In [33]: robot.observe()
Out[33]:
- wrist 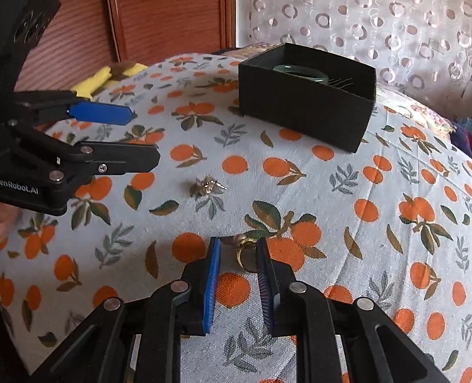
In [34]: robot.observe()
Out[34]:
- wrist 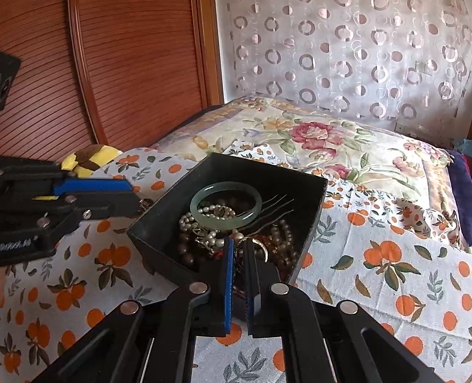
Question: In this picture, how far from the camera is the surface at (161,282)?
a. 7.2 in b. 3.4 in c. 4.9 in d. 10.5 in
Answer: a

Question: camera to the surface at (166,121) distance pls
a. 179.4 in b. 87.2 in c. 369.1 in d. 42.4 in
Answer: d

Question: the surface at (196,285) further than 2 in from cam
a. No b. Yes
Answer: b

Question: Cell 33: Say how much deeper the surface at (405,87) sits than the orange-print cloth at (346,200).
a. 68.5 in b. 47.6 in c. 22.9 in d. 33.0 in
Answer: b

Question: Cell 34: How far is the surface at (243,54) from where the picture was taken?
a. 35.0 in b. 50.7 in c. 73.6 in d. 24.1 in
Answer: c

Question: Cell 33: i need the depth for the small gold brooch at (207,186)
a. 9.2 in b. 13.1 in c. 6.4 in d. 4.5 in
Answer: c

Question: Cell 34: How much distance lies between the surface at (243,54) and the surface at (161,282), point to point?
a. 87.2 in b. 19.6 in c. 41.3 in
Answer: a

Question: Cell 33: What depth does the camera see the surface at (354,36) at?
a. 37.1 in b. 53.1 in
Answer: b

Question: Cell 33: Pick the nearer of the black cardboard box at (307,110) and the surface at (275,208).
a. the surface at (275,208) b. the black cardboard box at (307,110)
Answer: a

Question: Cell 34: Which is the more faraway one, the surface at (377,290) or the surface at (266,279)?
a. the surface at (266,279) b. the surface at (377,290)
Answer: b

